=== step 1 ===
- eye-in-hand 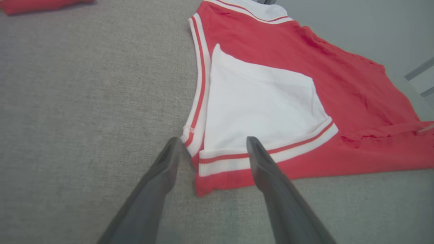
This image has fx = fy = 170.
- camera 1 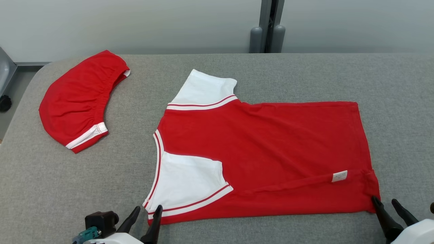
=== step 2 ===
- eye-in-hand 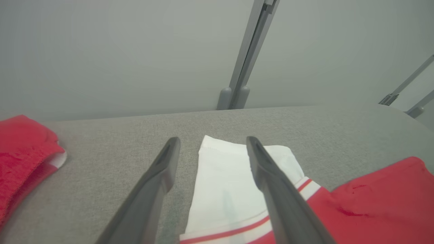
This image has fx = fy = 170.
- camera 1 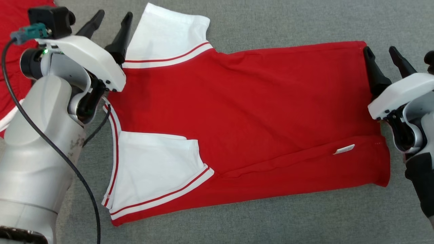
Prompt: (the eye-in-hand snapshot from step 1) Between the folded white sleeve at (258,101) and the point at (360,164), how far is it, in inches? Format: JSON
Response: {"answer_in": 5.4}

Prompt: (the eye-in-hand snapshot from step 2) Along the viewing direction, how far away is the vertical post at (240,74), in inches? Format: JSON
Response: {"answer_in": 21.5}

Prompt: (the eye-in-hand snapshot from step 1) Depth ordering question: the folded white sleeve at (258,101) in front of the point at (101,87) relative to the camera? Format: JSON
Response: {"answer": false}

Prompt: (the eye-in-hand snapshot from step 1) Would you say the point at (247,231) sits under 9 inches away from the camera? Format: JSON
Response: {"answer": true}

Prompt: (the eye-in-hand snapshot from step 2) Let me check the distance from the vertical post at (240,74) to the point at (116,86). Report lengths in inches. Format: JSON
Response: {"answer_in": 14.5}

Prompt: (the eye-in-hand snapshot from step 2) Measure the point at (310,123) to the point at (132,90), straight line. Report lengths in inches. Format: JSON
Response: {"answer_in": 17.7}

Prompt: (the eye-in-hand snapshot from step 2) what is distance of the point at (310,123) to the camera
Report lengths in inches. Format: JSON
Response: {"answer_in": 12.0}

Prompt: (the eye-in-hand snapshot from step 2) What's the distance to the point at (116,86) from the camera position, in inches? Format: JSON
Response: {"answer_in": 17.3}

